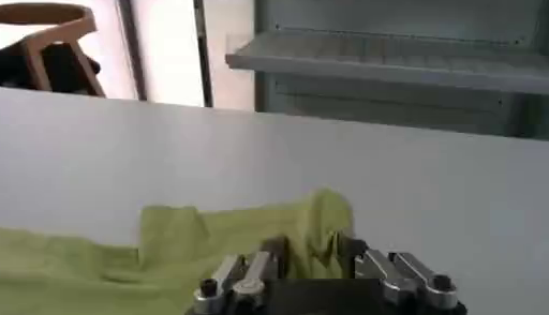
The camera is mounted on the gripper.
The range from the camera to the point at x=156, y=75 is 180.2cm.
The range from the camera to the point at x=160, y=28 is 166.9cm.
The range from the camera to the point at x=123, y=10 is 166.2cm.
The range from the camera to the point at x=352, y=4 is 119.1cm.
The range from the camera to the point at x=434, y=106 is 124.0cm.
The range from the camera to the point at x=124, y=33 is 172.6cm.
